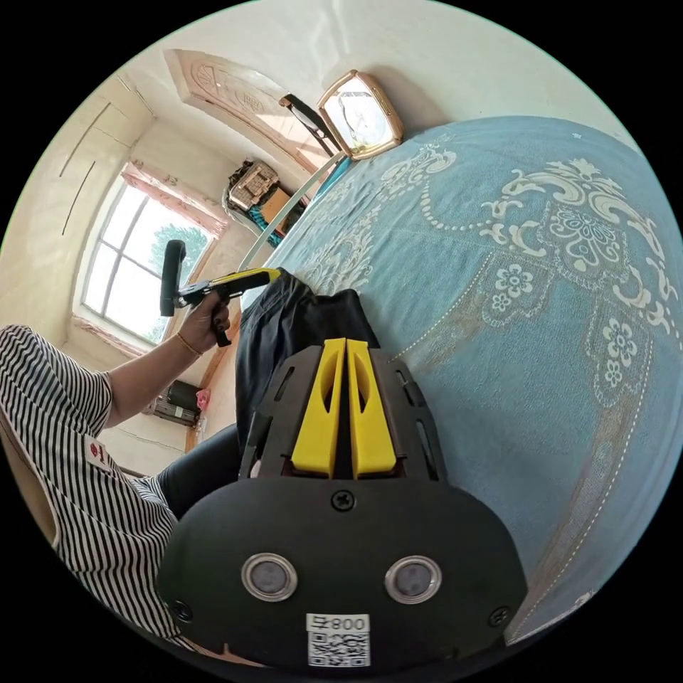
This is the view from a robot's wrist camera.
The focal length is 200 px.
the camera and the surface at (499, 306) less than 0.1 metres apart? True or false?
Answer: false
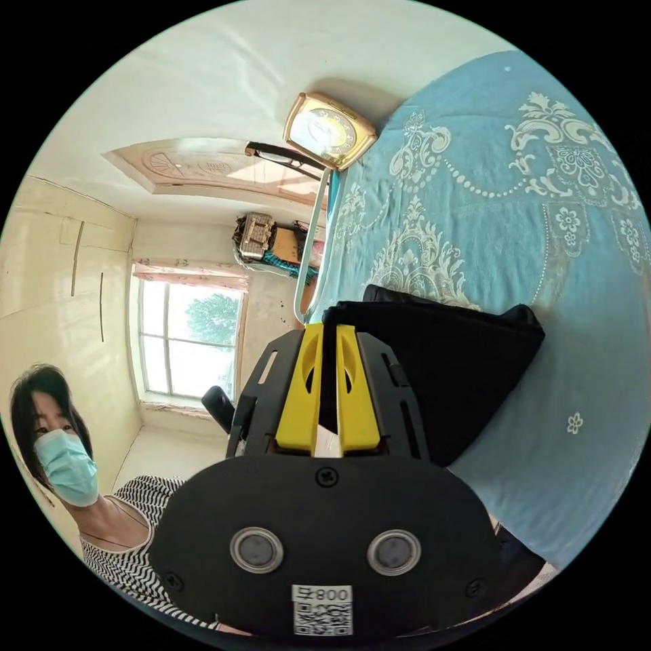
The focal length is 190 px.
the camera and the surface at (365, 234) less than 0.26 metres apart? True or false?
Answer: false
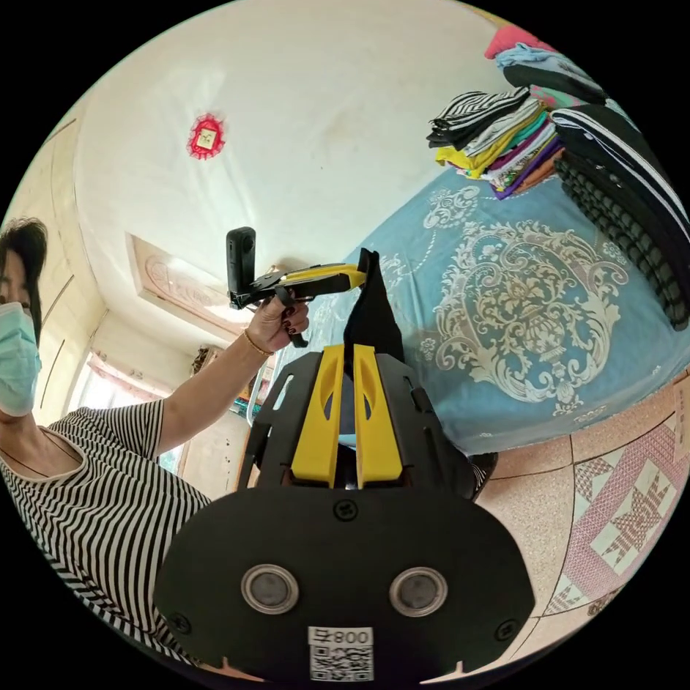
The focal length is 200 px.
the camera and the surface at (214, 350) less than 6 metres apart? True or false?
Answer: true
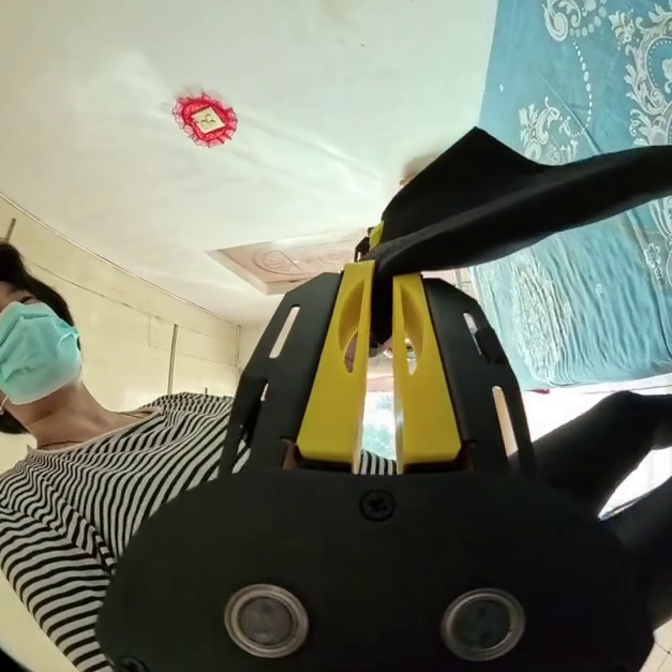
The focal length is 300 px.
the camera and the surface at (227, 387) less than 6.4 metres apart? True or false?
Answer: true
